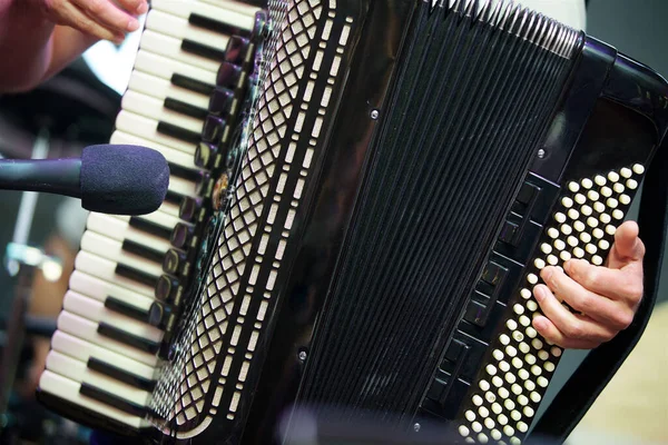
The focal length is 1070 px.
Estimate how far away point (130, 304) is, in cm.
129.9
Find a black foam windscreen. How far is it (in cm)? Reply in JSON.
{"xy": [123, 179], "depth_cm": 87.6}
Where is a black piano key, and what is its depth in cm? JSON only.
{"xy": [121, 375], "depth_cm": 130.0}
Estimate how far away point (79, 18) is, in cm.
126.4
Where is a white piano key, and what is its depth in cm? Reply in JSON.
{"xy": [82, 401], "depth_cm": 130.9}
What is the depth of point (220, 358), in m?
1.218
